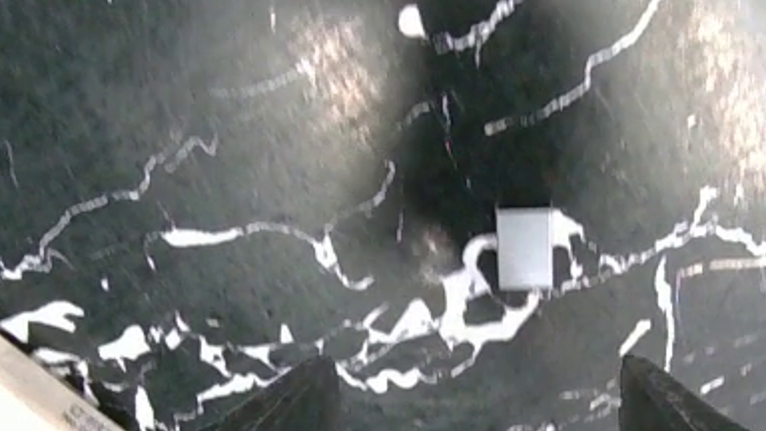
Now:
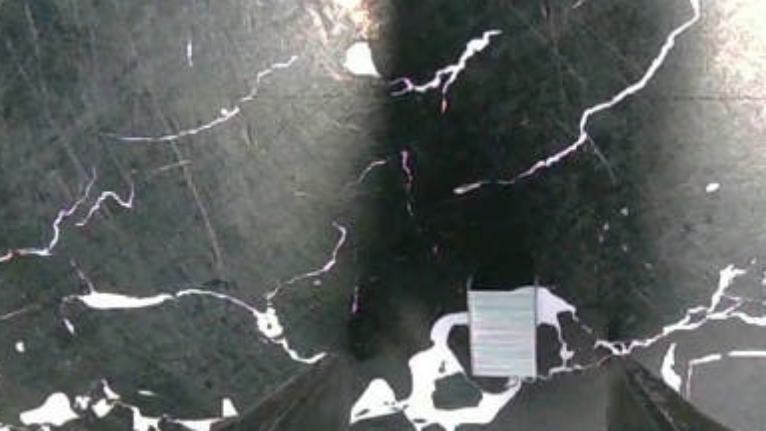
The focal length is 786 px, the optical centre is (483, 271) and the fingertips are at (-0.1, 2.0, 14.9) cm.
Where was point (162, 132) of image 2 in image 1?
[245, 87]
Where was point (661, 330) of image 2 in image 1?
[653, 245]
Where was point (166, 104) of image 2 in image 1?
[250, 63]
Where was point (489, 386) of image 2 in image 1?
[512, 301]
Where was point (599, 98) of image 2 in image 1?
[600, 49]
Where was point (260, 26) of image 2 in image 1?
out of view
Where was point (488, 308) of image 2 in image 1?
[512, 233]
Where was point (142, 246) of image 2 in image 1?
[221, 187]
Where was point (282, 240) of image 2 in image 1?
[341, 177]
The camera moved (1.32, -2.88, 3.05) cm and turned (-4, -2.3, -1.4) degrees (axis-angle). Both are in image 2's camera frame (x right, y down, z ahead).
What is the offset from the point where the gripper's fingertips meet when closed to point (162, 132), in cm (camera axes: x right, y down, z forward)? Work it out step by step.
Same point in image 1: (245, 87)
Lens distortion: small
With the camera's turn undone = (245, 87) rotated by (4, 2.3, 1.4) degrees = (280, 25)
Disparity in x = 280 − 162 = 118 px
Pixels from centre = 280 − 483 = -203 px
Depth = (focal length × move right − pixels from centre × move ahead) ÷ disparity = (786 × 1.32 − (-203) × 3.05) ÷ 118 = (1037.52 − (-619.15)) ÷ 118 = 1656.67 ÷ 118 = 14.0 cm
Right of the camera = (x − centre x) × depth ÷ focal length = (162 − 483) × 14.0 ÷ 786 = -5.7 cm
Down from the camera = (y − centre y) × depth ÷ focal length = (132 − 271) × 14.0 ÷ 786 = -2.5 cm
Offset = (right, down, depth) − fingertips = (-5.7, -2.5, 14.0) − (-0.1, 2.0, 14.9) = (-5.6, -4.5, -0.9) cm
Between the fingers? no
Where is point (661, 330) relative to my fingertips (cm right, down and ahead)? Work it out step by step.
Same point in image 1: (653, 245)
Lens distortion: small
With the camera's turn undone = (653, 245) rotated by (4, 2.3, 1.4) degrees = (688, 194)
Disparity in y = 194 − 330 = -136 px
Pixels from centre = 194 − 271 = -77 px
Depth = (focal length × move down − pixels from centre × move ahead) ÷ disparity = (786 × (-2.88) − (-77) × 3.05) ÷ (-136) = (-2263.68 − (-234.85)) ÷ (-136) = -2028.83 ÷ (-136) = 14.9 cm
Right of the camera = (x − centre x) × depth ÷ focal length = (661 − 483) × 14.9 ÷ 786 = 3.4 cm
Down from the camera = (y − centre y) × depth ÷ focal length = (330 − 271) × 14.9 ÷ 786 = 1.1 cm
Offset = (right, down, depth) − fingertips = (3.4, 1.1, 14.9) − (-0.1, 2.0, 14.9) = (3.5, -0.9, 0.0) cm
Between the fingers? maybe
